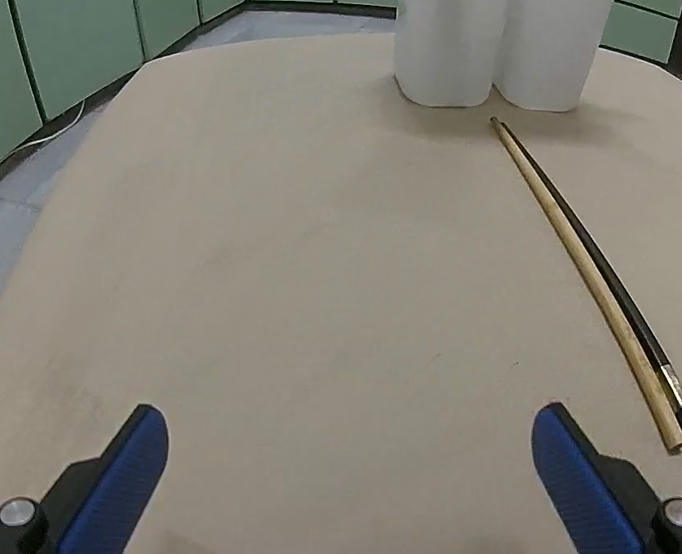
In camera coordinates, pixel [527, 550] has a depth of 13.1 centimetres.
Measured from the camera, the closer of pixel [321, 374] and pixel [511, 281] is pixel [321, 374].
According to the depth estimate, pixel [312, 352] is 18.8 centimetres from the camera.
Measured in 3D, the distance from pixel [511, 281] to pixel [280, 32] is 206.2 centimetres.
